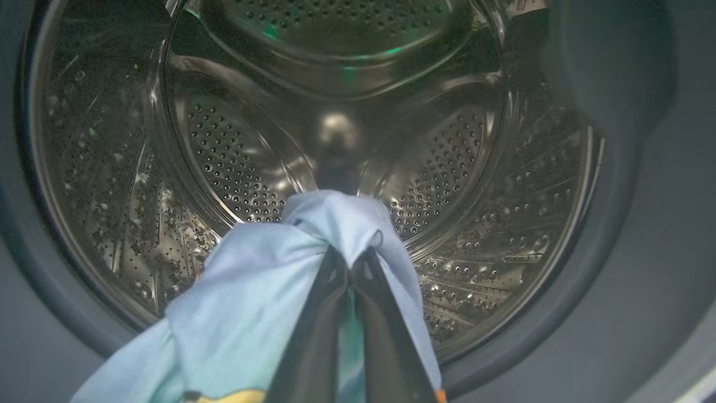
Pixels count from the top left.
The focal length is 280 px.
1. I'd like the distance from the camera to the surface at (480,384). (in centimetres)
19.0 centimetres
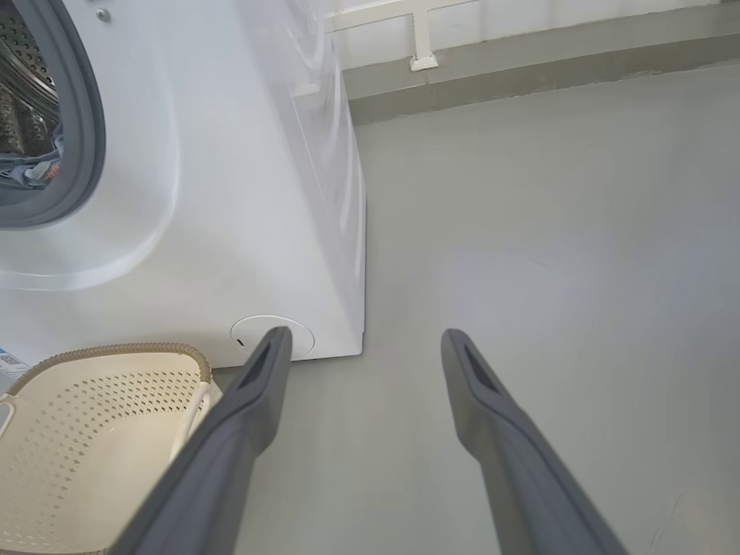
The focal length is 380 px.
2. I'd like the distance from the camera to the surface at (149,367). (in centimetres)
45.5 centimetres
